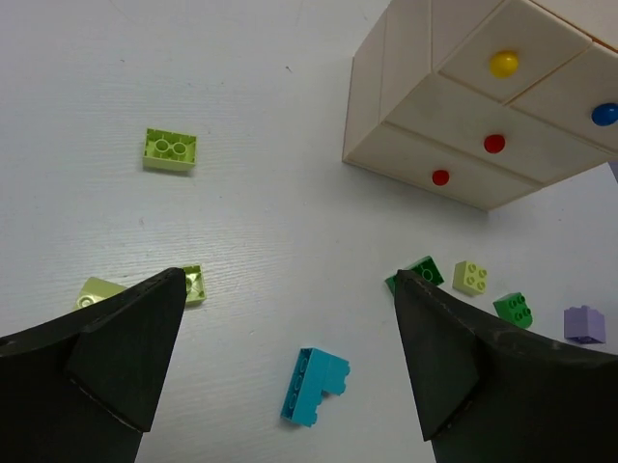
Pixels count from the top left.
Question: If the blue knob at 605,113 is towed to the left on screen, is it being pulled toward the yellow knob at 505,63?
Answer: Yes

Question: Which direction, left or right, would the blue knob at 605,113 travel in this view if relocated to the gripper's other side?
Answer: Left

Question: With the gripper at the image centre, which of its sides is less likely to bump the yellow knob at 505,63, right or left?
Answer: Left

